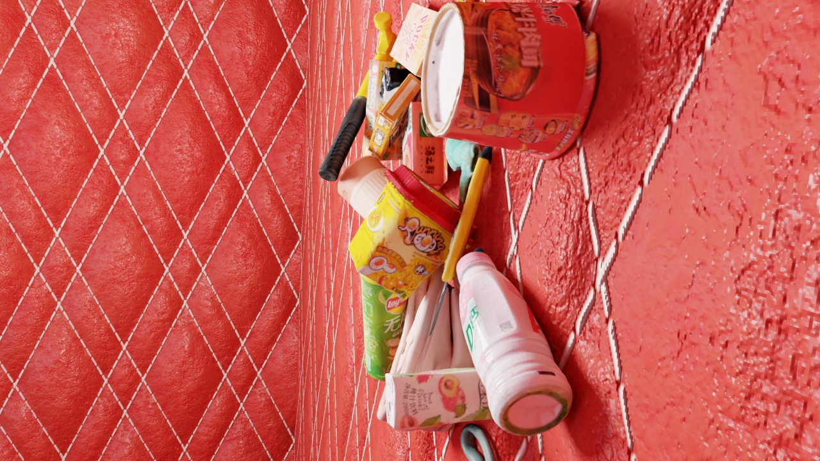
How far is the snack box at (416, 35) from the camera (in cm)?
82.7
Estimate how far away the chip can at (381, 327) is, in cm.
88.8
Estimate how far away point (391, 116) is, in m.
0.838
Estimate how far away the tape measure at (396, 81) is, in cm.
88.3
